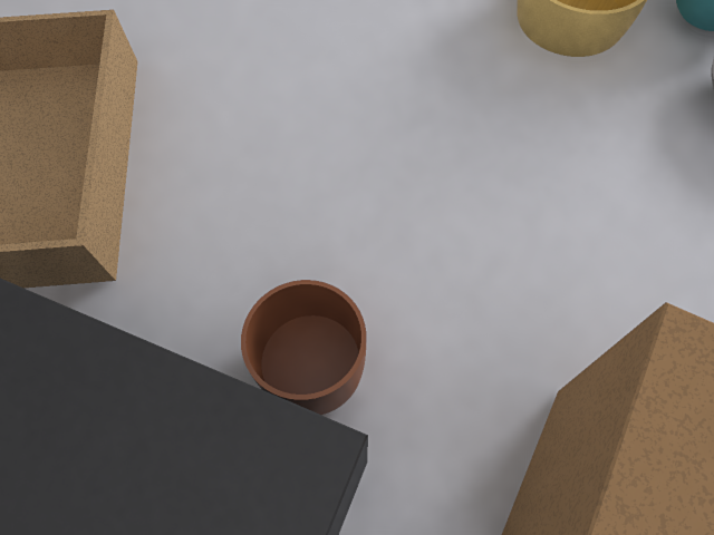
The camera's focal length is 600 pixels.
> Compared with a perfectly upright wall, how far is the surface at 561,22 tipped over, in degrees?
About 2°.
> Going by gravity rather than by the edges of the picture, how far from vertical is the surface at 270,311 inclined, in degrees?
About 1°.
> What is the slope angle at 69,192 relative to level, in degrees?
About 0°.
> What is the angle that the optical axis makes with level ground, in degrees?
About 65°.
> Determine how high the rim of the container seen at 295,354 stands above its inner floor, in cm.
About 3.9 centimetres.
